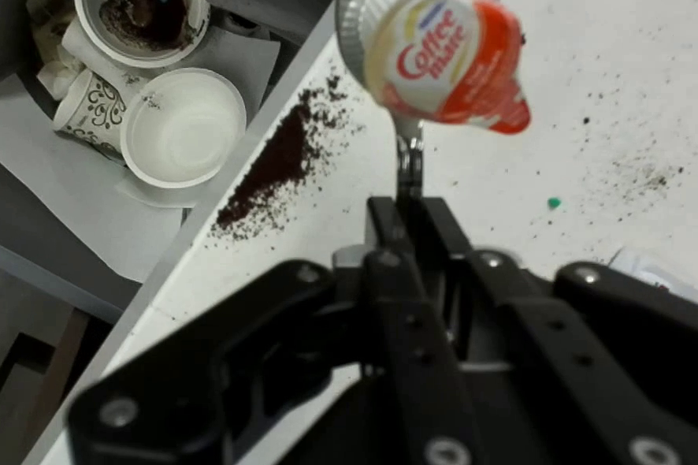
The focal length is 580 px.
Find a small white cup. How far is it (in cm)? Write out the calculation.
Position in the image: (90, 111)
Endpoints: (64, 97), (122, 121)
Size in pixels = √((122 - 64)² + (121 - 97)²) = 63 px
Real size ≈ 7.8 cm
Distance = focal length × real size / size in pixels = 580 × 7.8 / 63 = 71.8 cm
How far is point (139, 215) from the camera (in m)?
0.70
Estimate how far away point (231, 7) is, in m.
0.58
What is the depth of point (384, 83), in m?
0.13
